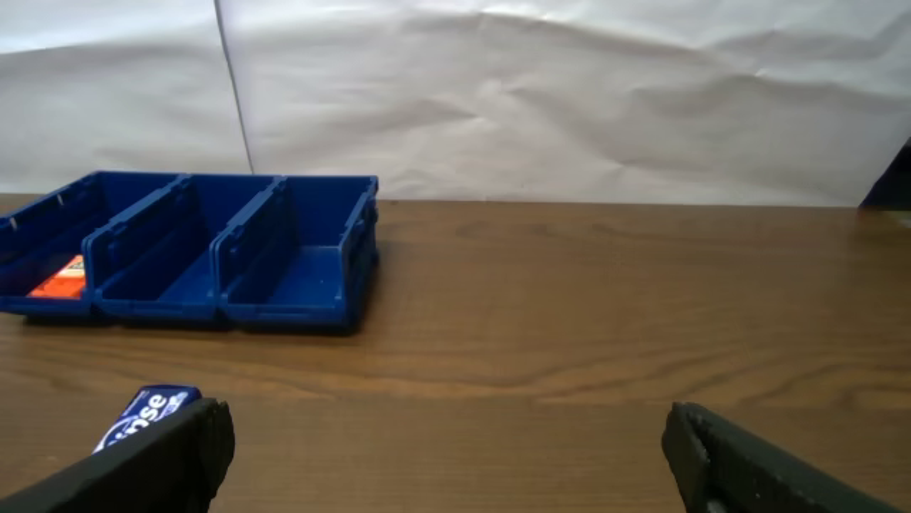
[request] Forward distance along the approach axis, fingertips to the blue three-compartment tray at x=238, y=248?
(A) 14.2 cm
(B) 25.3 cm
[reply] B
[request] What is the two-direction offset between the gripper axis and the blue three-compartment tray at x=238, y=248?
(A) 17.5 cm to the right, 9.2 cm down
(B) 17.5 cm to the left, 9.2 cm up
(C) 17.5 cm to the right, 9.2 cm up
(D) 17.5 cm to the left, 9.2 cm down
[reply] D
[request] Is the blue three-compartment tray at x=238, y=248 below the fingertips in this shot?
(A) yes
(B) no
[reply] B
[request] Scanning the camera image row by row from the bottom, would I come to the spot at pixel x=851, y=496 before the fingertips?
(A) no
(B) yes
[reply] B
